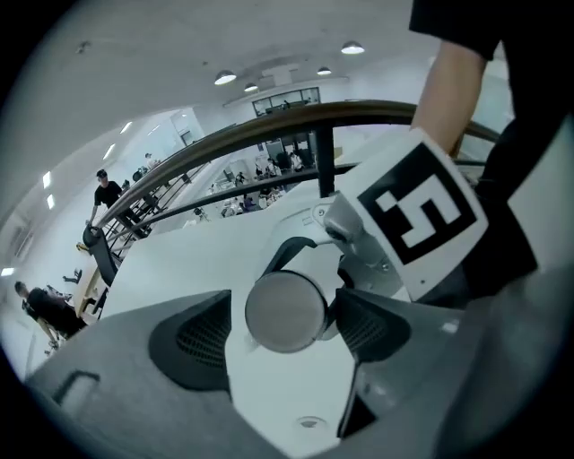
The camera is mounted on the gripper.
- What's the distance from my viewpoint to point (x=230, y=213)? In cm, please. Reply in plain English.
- From the lens, point (x=230, y=213) is about 519.4 cm away.
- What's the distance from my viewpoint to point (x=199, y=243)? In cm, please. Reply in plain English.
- From the lens, point (x=199, y=243) is about 40.7 cm away.
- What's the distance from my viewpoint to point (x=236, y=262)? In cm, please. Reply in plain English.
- From the lens, point (x=236, y=262) is about 32.6 cm away.
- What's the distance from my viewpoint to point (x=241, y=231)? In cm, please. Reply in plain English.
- From the lens, point (x=241, y=231) is about 39.5 cm away.
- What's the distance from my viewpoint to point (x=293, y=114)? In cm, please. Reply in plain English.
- From the lens, point (x=293, y=114) is about 32.3 cm away.
